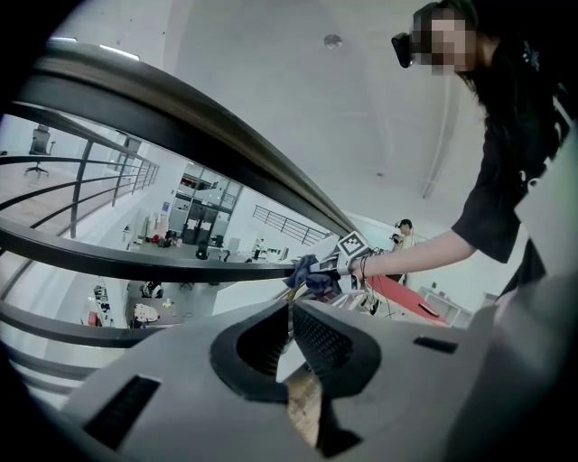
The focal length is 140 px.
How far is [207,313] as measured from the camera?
375.7 cm

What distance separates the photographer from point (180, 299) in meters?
3.637

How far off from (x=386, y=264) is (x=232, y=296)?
264.9 centimetres

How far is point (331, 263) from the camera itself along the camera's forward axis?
1.282 feet

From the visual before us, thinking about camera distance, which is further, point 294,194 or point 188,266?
point 294,194

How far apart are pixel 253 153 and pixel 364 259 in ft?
1.181

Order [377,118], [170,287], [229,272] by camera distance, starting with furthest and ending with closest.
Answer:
[170,287], [377,118], [229,272]

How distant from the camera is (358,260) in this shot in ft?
1.148

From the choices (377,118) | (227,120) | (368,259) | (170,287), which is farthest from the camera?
(170,287)

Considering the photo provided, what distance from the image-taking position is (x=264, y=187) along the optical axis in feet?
0.828

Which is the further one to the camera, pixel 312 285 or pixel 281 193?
pixel 312 285

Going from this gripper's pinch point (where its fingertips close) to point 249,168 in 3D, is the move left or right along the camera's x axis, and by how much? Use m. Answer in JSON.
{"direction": "left", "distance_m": 0.080}

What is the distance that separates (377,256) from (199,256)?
7767mm

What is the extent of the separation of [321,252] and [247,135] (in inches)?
176.18

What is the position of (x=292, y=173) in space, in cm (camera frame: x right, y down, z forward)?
(0.0, -12.2, 27.3)

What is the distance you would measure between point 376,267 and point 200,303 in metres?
5.631

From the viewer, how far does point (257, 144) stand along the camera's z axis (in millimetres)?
198

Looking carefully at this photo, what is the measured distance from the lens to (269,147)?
218 millimetres

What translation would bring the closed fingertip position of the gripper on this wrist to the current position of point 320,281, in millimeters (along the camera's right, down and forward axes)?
(78, 101, 291)

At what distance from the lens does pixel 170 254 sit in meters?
5.570

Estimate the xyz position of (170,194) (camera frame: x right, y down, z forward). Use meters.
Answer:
(-6.507, -1.999, 5.713)

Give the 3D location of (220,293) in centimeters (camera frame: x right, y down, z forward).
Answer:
(-132.7, 115.4, 223.9)

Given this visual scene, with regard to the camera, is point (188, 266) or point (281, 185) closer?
point (188, 266)

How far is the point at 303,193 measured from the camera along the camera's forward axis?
0.325m

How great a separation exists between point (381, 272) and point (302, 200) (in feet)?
0.916

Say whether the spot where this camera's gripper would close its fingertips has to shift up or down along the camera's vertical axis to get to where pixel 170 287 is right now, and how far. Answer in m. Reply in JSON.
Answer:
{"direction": "down", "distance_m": 1.996}

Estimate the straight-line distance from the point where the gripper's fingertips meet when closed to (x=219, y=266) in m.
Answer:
0.211
